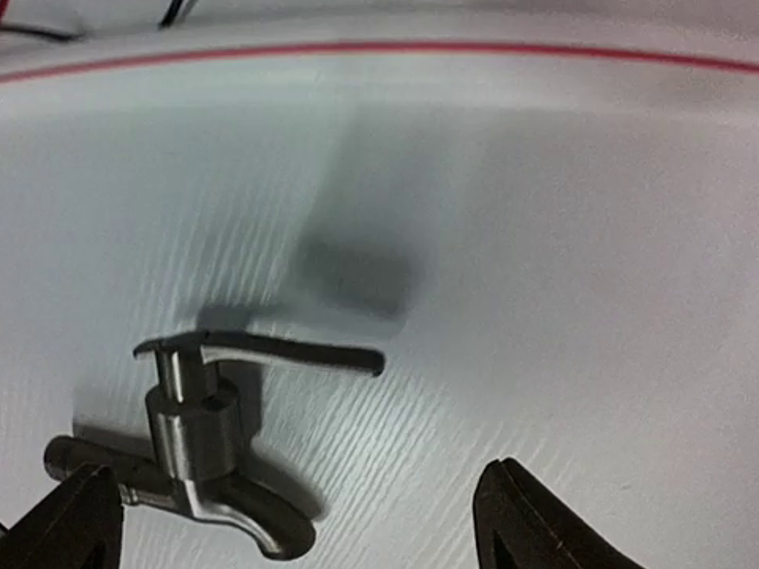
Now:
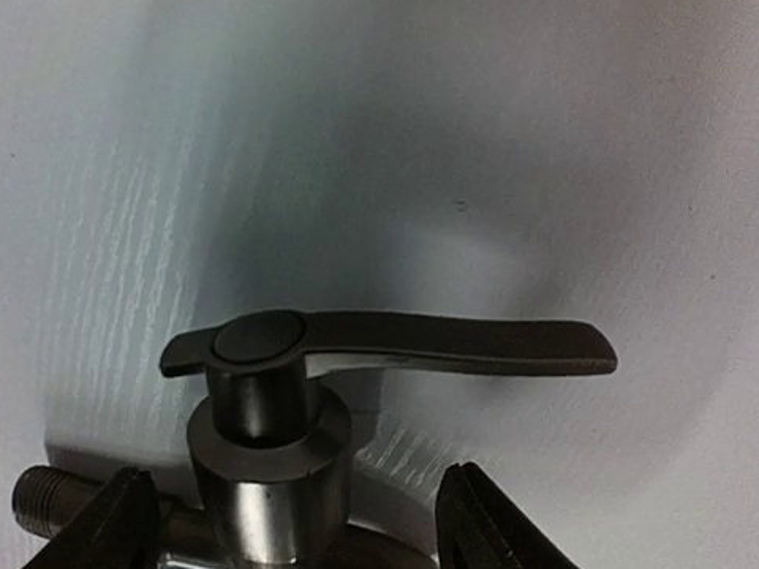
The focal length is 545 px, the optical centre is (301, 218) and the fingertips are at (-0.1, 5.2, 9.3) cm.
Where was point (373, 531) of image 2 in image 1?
[268, 490]
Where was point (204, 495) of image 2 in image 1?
[153, 441]
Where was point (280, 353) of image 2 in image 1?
[189, 344]
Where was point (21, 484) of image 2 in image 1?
[51, 442]
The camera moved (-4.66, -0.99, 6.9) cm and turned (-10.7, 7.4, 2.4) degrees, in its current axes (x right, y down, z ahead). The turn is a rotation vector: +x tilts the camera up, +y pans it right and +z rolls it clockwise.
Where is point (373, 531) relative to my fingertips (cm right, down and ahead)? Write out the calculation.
Match in image 1: (268, 490)
Lens distortion: too large to triangulate
Depth ≈ 10.2 cm
Right of the camera ≈ 1.5 cm
Down from the camera ≈ 6.6 cm
Offset = (right, down, depth) − fingertips = (1.5, 6.6, 10.2) − (-0.1, 5.2, 9.3) = (1.6, 1.4, 0.9) cm
Would closing now pinch that exact spot? maybe
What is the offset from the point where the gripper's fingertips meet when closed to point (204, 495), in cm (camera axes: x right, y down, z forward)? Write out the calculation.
Match in image 1: (153, 441)
Lens distortion: large, but it mostly cancels out here
Corrected for the turn = (153, 441) rotated by (10.7, -7.4, -2.4) degrees = (93, 343)
Parallax in y = 343 − 495 = -152 px
Pixels from centre = 343 − 218 = 125 px
Depth = (focal length × move down − pixels from centre × move ahead) / parallax = (545 × (-0.99) − 125 × 6.9) / (-152) = (-539.55 − 862.5) / (-152) = -1402.05 / (-152) = 9.2 cm
Right of the camera ≈ -1.8 cm
Down from the camera ≈ 5.2 cm
Offset = (right, down, depth) − fingertips = (-1.8, 5.2, 9.2) − (-0.1, 5.2, 9.3) = (-1.7, 0.0, -0.1) cm
Would closing now pinch that exact spot? yes
